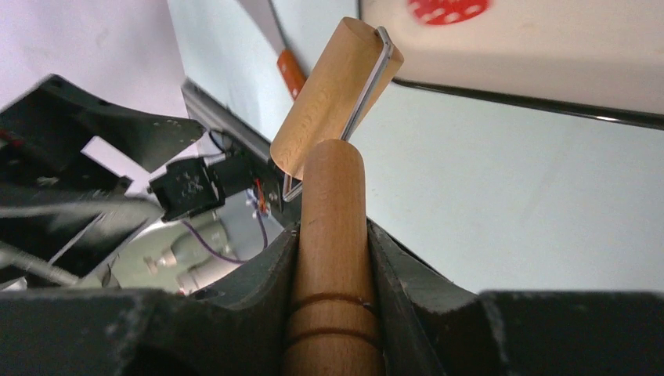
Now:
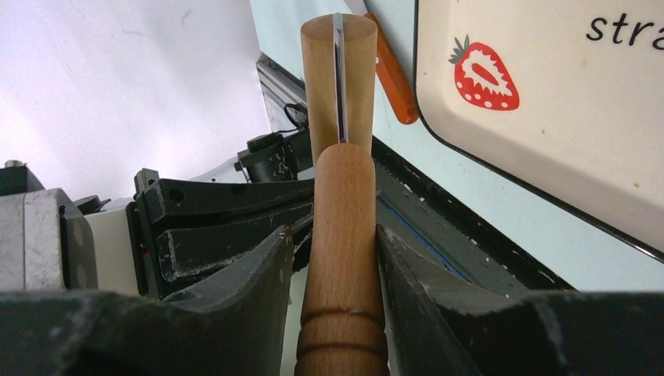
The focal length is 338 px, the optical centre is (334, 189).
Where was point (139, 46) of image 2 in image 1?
[45, 64]
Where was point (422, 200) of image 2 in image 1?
hidden
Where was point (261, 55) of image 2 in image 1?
[187, 78]
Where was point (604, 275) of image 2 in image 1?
[491, 280]
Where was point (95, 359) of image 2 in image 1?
on the gripper
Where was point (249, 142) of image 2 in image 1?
[171, 168]
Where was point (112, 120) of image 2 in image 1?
hidden
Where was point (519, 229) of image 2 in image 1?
[425, 244]
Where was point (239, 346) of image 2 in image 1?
on the gripper
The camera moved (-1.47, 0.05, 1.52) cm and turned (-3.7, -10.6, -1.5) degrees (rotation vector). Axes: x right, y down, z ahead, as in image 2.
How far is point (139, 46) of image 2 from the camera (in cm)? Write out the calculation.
Same point in image 1: (45, 64)
Lens distortion: small
Without the rotation = (45, 64) rotated by (3.7, 10.6, 1.5) degrees = (137, 50)
Parallax in y = 50 − 46 = 4 px, too small to triangulate
Depth ≈ 62.1 cm
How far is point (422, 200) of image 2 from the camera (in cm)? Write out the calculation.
Same point in image 1: hidden, so can't triangulate
Depth ≈ 39.2 cm
